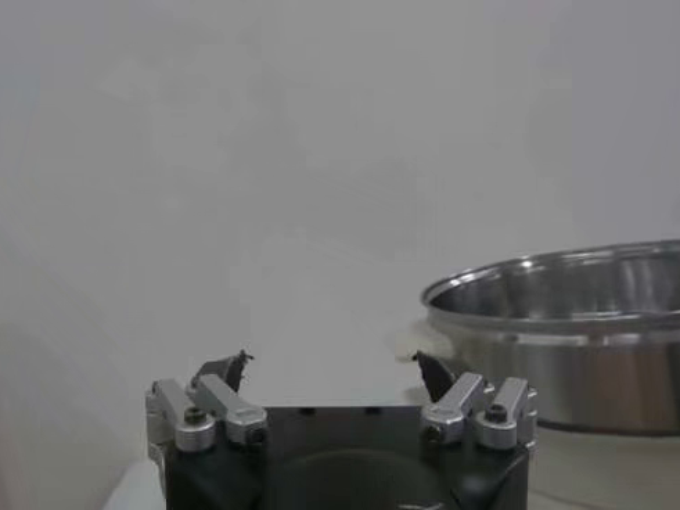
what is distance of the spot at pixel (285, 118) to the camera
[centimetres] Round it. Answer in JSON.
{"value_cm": 65}

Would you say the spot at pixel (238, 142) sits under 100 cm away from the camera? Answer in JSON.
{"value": true}

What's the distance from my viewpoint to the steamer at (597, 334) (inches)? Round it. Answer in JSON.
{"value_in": 12}

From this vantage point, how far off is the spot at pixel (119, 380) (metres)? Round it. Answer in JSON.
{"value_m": 0.63}

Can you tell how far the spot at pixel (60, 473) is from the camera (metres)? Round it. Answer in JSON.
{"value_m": 0.63}

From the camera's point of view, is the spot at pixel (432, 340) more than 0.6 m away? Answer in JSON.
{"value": false}

